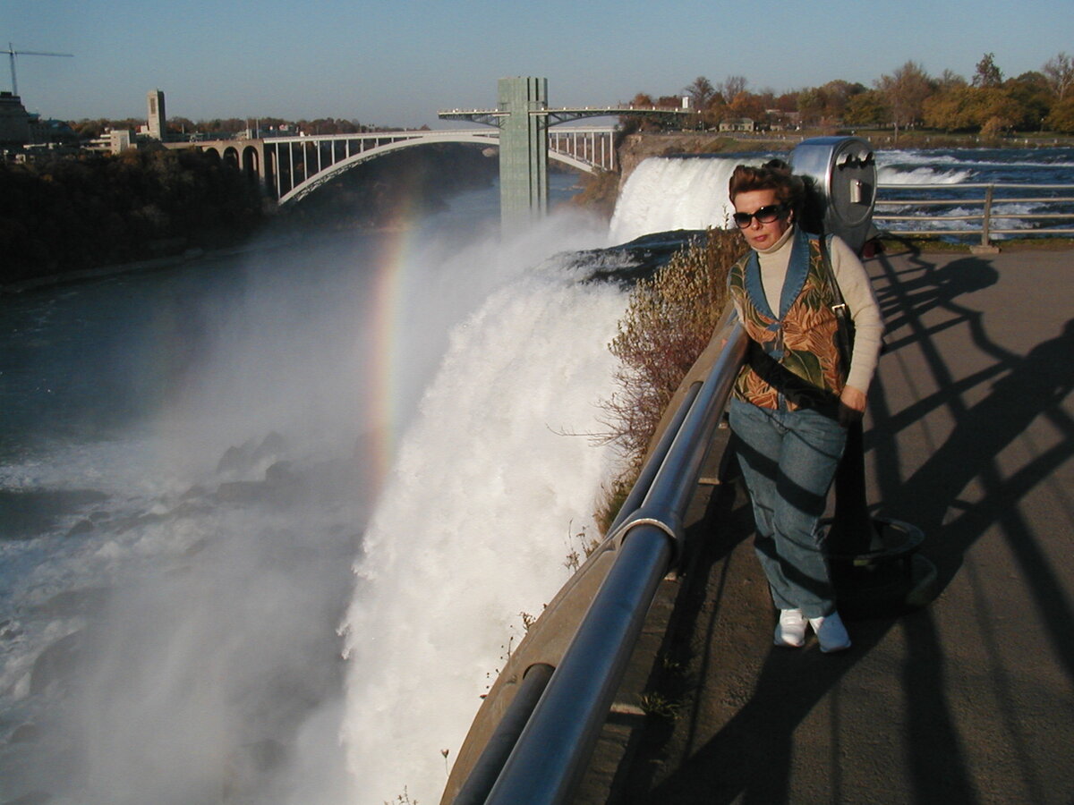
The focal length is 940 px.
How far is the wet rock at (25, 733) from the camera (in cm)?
1056.2
